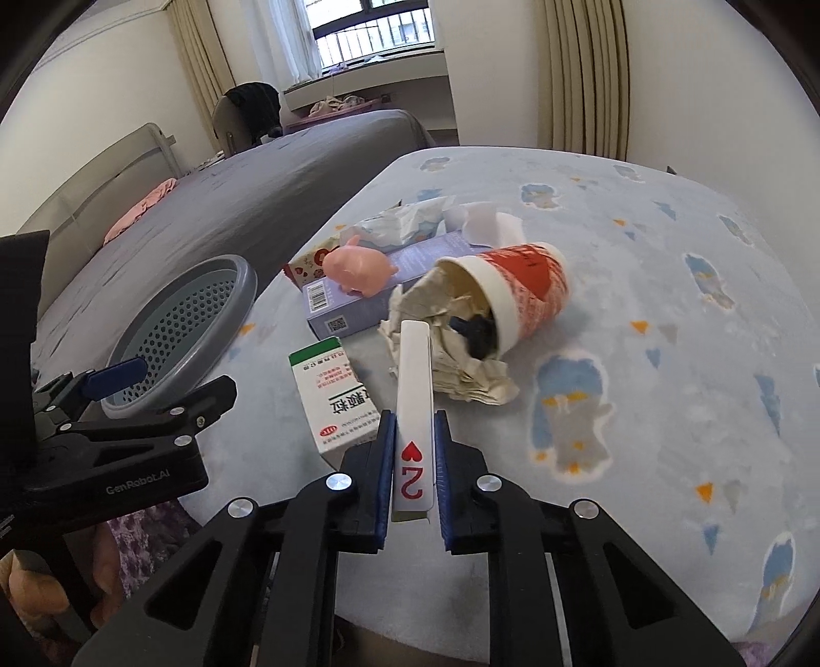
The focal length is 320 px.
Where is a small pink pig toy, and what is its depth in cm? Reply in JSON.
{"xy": [359, 269], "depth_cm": 20.1}
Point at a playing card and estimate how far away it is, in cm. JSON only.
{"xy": [414, 405], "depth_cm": 12.2}
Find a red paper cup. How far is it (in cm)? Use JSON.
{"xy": [523, 292], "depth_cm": 17.1}
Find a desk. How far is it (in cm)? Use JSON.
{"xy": [666, 359], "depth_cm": 17.4}
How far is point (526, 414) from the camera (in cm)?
17.7
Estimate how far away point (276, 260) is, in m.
0.599
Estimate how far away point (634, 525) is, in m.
0.119
